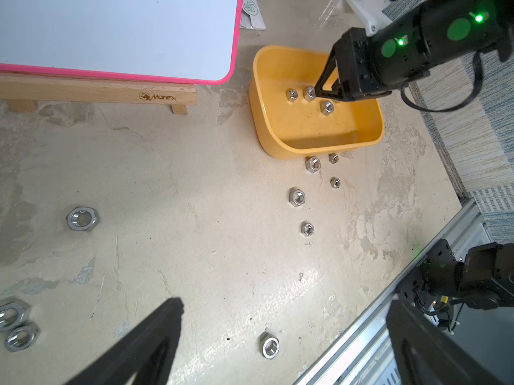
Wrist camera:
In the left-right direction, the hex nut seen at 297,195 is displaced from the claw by 0.014 meters to the right.
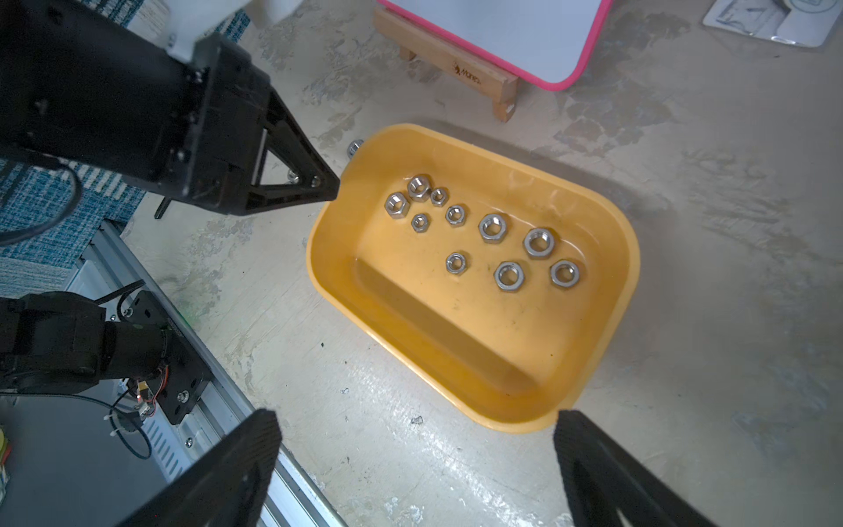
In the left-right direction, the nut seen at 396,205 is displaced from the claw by 0.025 meters to the left.
